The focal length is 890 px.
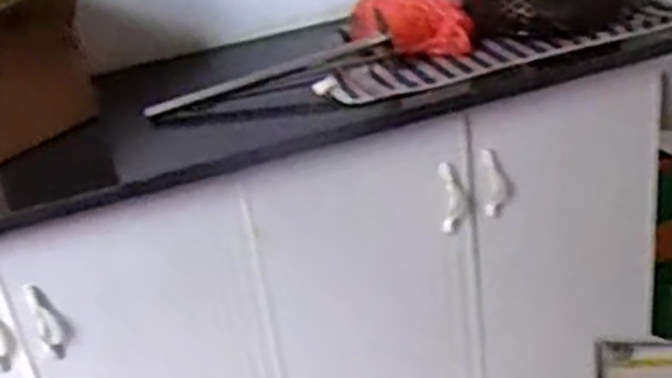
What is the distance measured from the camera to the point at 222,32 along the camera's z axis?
1.621 m

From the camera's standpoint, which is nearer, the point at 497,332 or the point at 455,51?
the point at 455,51

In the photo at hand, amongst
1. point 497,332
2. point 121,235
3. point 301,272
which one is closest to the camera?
point 121,235

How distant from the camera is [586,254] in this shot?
157.4 centimetres

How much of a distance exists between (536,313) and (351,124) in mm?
544

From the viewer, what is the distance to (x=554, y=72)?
1360 millimetres

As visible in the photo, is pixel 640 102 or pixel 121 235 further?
pixel 640 102

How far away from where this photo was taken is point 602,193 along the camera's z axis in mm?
1519

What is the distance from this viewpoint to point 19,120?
1356mm

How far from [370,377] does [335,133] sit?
47.1 centimetres

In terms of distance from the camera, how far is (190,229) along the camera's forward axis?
1.324m

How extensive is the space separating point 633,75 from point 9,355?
105.5 centimetres

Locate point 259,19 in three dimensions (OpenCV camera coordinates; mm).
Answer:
(-141, -312, 1637)

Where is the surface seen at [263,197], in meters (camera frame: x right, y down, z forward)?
(-0.110, 0.013, 1.347)

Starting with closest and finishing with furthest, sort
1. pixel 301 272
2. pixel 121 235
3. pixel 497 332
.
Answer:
1. pixel 121 235
2. pixel 301 272
3. pixel 497 332

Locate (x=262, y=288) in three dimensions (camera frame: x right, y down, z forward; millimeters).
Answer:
(-119, 160, 1429)

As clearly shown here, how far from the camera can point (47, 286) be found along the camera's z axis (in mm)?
1269

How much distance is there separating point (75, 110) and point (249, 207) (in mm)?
352

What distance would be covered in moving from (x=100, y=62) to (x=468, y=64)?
0.597 metres

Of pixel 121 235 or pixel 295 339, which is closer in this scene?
pixel 121 235

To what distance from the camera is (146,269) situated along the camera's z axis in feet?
4.343

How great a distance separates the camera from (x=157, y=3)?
153.2 cm

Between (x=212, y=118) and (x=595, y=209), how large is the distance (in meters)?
0.676
